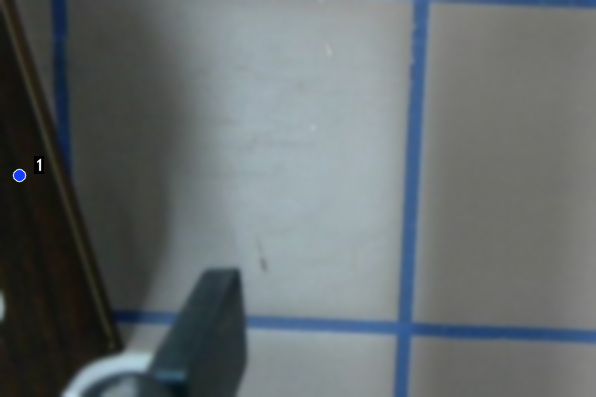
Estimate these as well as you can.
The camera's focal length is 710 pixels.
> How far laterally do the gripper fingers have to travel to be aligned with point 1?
9.8 inches to the left.
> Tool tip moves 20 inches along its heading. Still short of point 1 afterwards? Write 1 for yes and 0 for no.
0
